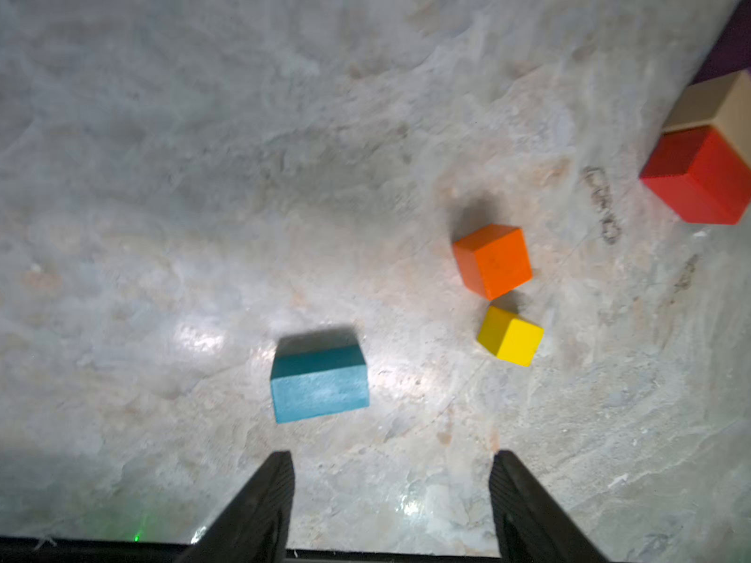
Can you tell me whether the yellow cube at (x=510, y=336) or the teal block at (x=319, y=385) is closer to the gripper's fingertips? the teal block
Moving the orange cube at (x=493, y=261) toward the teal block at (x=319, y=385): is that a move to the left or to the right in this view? left
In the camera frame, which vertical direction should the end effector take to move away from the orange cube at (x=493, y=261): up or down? down
